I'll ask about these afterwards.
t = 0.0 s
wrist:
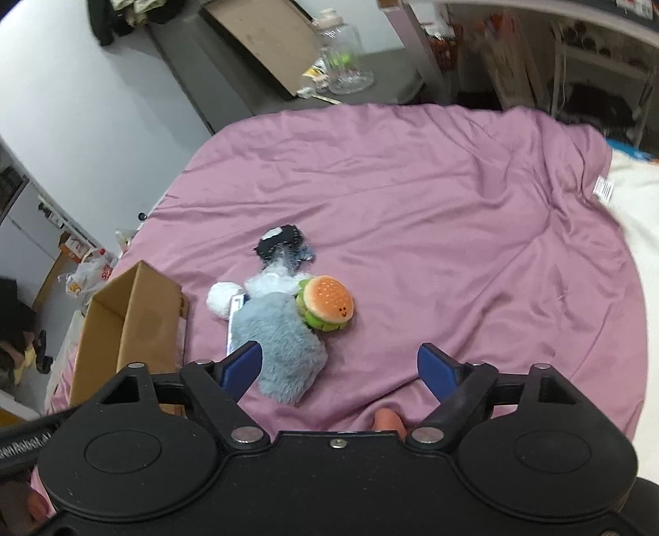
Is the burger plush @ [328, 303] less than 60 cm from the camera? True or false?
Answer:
True.
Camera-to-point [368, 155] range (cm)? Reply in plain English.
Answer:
44.2 cm, roughly.
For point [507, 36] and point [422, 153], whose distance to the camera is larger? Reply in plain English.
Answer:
Probably point [507, 36].
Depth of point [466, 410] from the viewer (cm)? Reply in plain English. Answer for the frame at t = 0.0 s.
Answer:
6.4 cm, roughly.
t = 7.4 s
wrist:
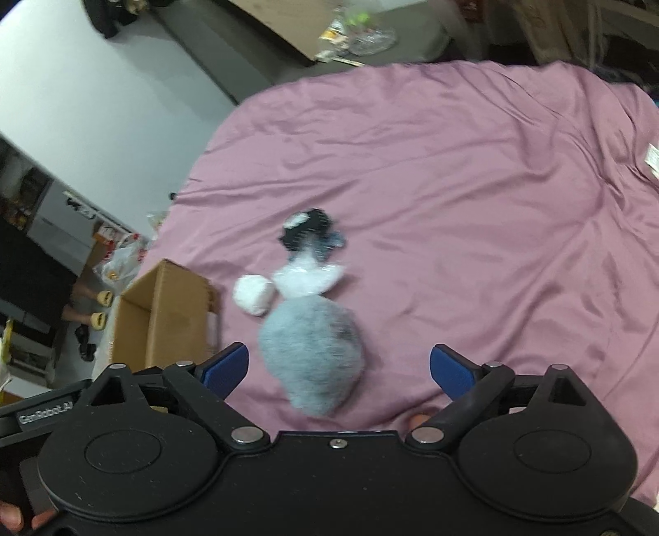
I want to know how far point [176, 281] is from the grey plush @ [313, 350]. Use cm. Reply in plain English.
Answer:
About 22.3 cm apart.
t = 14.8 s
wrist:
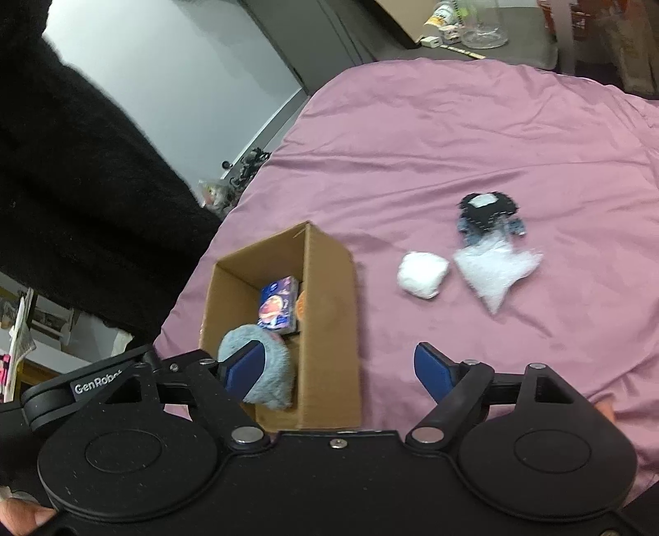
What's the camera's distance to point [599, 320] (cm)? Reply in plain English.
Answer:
Its depth is about 20.7 cm.
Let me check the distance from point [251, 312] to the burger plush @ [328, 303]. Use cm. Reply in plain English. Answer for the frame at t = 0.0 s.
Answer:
Looks like 6.8 cm.
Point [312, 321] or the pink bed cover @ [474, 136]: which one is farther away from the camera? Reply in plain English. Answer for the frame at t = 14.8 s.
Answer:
The farther one is the pink bed cover @ [474, 136].
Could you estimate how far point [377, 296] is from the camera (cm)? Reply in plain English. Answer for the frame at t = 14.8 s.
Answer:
Approximately 33.6 cm.
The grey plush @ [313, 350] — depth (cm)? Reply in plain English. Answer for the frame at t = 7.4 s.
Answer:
Somewhere near 21.6 cm.
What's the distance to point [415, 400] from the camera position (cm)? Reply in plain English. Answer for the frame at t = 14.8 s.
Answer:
Looks like 26.3 cm.
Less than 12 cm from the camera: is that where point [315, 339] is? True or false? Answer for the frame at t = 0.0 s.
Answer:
False.
